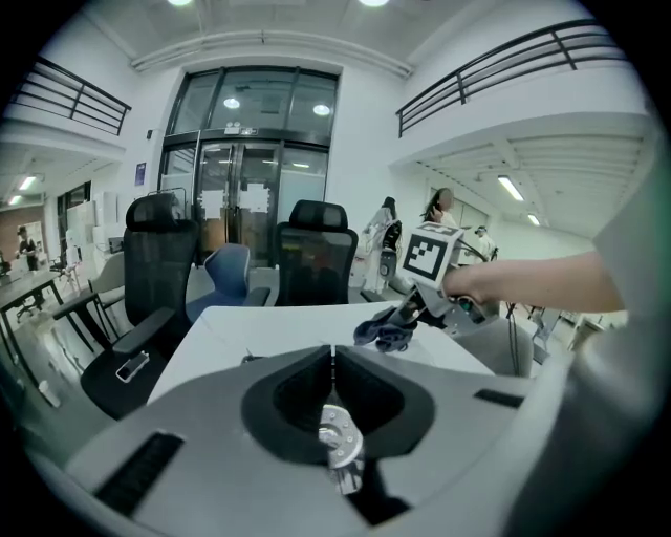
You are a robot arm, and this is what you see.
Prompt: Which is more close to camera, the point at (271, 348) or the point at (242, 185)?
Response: Should be the point at (271, 348).

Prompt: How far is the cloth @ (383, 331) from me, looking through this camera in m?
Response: Somewhere near 0.29 m.

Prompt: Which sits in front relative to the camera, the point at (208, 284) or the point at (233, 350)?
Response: The point at (233, 350), it seems.

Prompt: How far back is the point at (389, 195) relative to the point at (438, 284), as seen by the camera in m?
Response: The point at (389, 195) is 2.80 m farther back.

